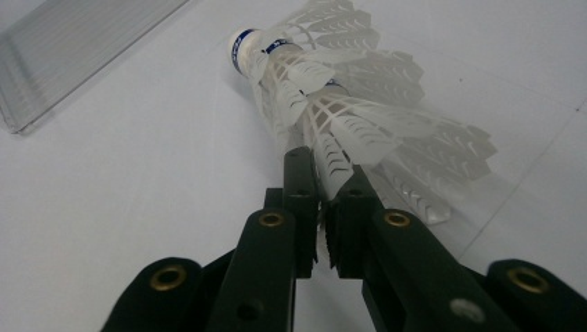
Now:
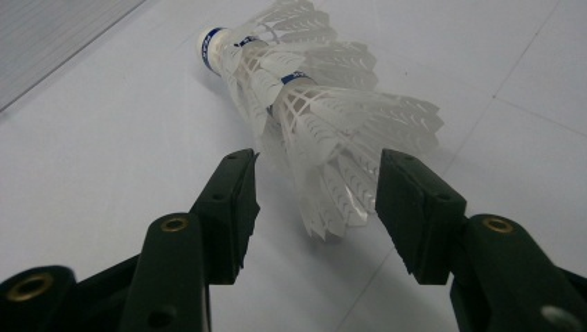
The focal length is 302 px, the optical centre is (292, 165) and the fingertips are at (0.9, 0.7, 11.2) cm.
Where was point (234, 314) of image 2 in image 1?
out of view
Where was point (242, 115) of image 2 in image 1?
[266, 126]
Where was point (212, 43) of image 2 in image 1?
[242, 46]
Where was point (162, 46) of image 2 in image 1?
[197, 48]
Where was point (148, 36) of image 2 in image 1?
[185, 38]
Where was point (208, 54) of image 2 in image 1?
[238, 58]
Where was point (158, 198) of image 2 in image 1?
[177, 207]
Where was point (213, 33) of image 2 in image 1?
[245, 35]
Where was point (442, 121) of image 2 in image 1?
[494, 147]
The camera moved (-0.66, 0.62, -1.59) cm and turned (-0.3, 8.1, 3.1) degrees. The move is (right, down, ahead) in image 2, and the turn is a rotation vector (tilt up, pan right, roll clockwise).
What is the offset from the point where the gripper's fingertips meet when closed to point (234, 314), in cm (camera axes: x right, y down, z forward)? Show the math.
Match in image 1: out of view, so can't triangulate
Depth by eye ~ 12.5 cm
Right of the camera = (x - centre x) * depth / focal length = (234 - 292) * 12.5 / 302 = -2.4 cm
Down from the camera = (y - centre y) * depth / focal length = (314 - 165) * 12.5 / 302 = 6.2 cm
From the fingertips = (right, down, depth) - fingertips = (-2.4, 6.2, 12.5) - (0.9, 0.7, 11.2) = (-3.3, 5.5, 1.3) cm
If I closed now, would that point be between the fingertips? no
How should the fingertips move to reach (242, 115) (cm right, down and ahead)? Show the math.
Match in image 1: (266, 126)
Lens distortion: small
Corrected for the turn = (266, 126) rotated by (0.3, -8.1, -3.1) degrees = (220, 126)
Parallax in x = 220 - 242 = -22 px
Pixels from centre = 220 - 292 = -72 px
Depth = (focal length * move right - pixels from centre * move ahead) / parallax = (302 * (-0.66) - (-72) * (-1.59)) / (-22) = (-199.32 - 114.48) / (-22) = -313.8 / (-22) = 14.3 cm
Right of the camera = (x - centre x) * depth / focal length = (242 - 292) * 14.3 / 302 = -2.4 cm
Down from the camera = (y - centre y) * depth / focal length = (115 - 165) * 14.3 / 302 = -2.4 cm
From the fingertips = (right, down, depth) - fingertips = (-2.4, -2.4, 14.3) - (0.9, 0.7, 11.2) = (-3.3, -3.1, 3.1) cm
If I closed now, would that point be between the fingertips? no
